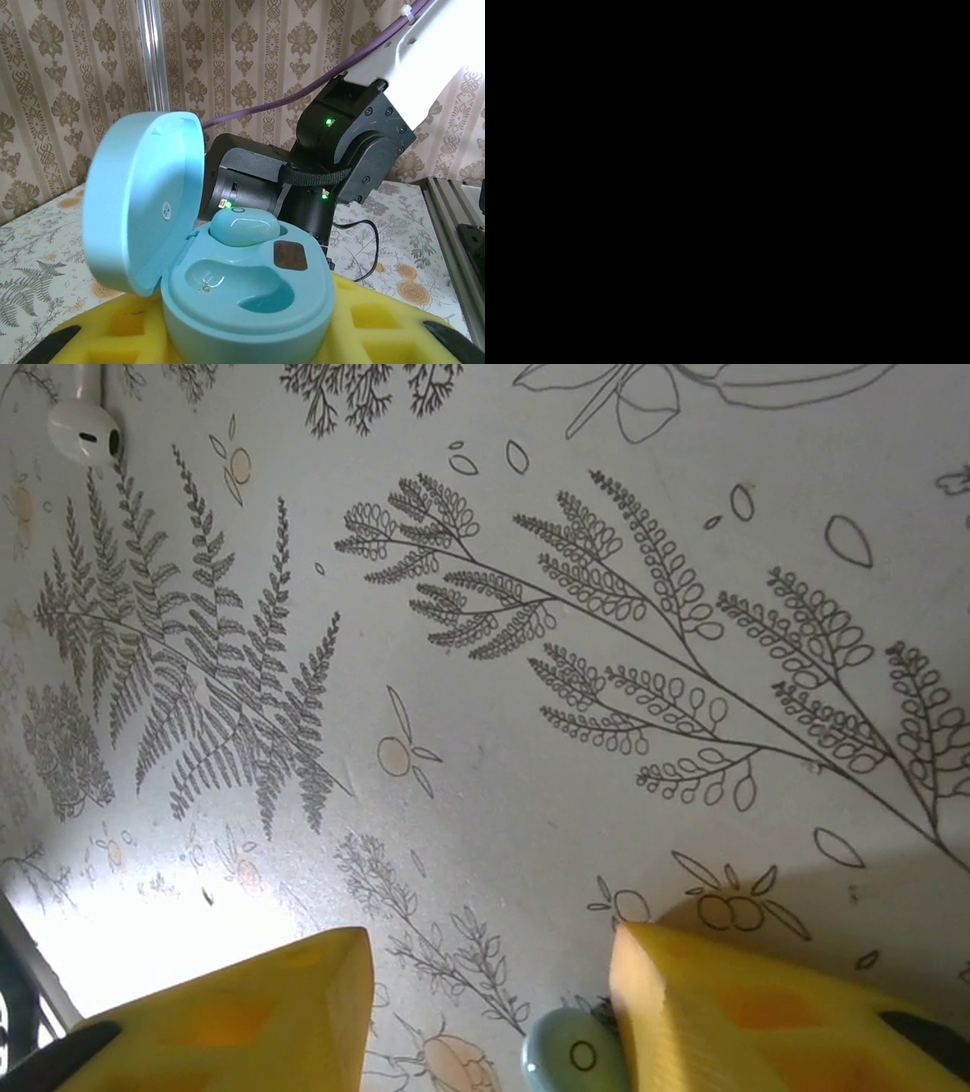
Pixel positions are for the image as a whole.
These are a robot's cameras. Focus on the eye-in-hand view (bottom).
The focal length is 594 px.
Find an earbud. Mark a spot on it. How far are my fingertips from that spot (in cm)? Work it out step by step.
Where the fingertips would meet: pixel (496, 952), depth ≈ 9.3 cm
Earbud: pixel (85, 432), depth ≈ 14.9 cm
Forward = object depth - fingertip depth = 14.9 - 9.3 = 5.6 cm
Right of the fingertips ≈ -10.4 cm
Down from the fingertips ≈ -11.1 cm
Straight-line distance = √(forward² + right² + down²) = √(5.6² + (-10.4)² + (-11.1)²) = 16.2 cm
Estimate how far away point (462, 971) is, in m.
0.114
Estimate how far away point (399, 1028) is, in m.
0.128
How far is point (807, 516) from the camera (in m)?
0.070
